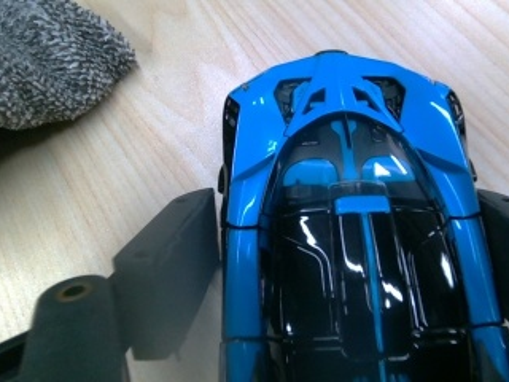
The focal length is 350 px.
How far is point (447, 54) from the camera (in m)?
0.135
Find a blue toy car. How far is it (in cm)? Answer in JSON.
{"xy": [361, 300], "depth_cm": 6.7}
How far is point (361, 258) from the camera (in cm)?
7.0
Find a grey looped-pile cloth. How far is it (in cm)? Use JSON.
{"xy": [51, 56], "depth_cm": 11.6}
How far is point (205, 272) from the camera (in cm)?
8.4
